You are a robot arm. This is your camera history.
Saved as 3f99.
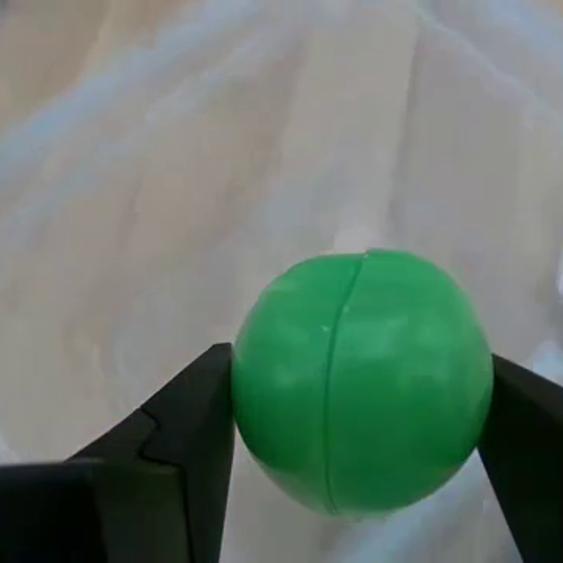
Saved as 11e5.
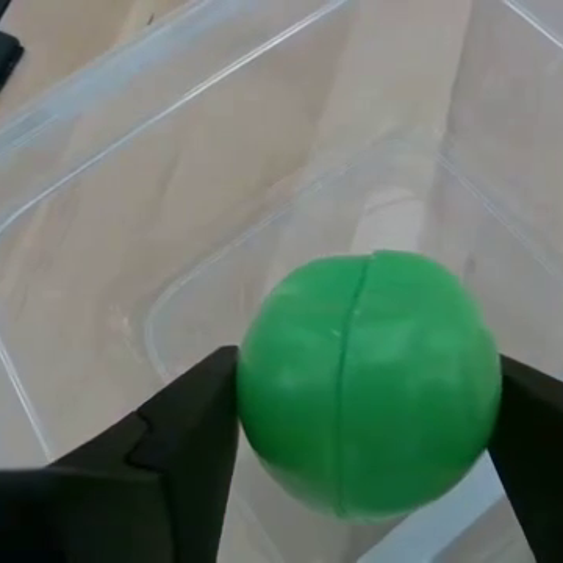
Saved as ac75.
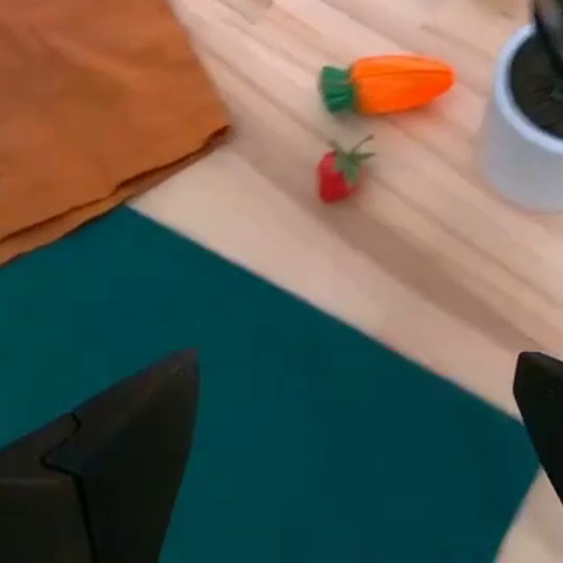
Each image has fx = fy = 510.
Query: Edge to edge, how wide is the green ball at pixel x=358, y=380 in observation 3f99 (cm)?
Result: 4.4
